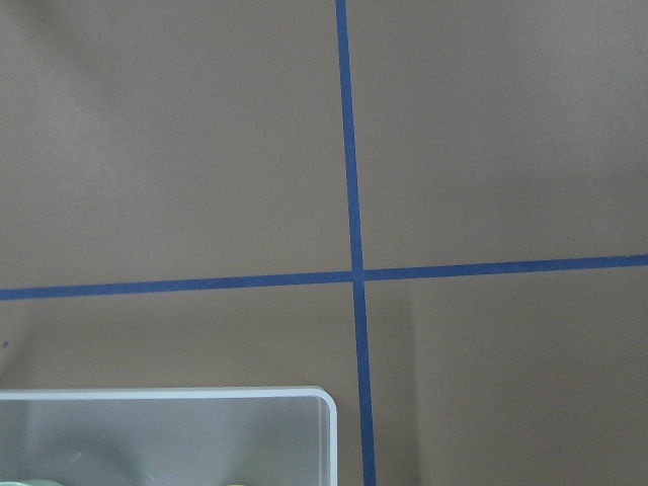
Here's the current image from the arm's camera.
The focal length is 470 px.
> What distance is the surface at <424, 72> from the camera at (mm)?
Somewhere near 448mm.
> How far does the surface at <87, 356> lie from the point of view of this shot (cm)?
It's 41cm away.
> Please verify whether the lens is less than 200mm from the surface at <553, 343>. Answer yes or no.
no
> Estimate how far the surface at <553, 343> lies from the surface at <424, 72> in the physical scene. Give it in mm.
My estimate is 271mm.
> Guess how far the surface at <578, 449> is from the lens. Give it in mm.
Around 378mm.
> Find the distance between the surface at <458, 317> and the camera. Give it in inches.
Estimated at 16in.
